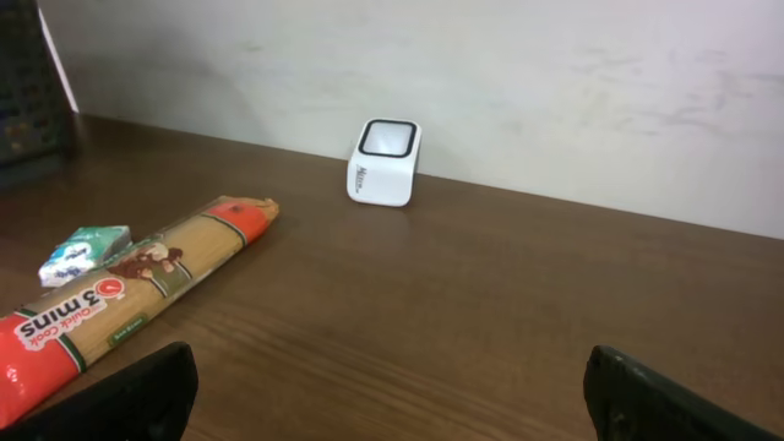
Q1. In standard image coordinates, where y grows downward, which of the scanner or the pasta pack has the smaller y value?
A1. the scanner

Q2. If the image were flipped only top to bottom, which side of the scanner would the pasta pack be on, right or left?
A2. left

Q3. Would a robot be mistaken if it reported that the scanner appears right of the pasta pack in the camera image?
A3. no

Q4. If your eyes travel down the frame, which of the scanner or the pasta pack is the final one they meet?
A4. the pasta pack

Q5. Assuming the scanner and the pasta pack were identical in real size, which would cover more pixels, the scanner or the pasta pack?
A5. the pasta pack

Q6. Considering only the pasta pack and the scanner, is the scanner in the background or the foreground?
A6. the background

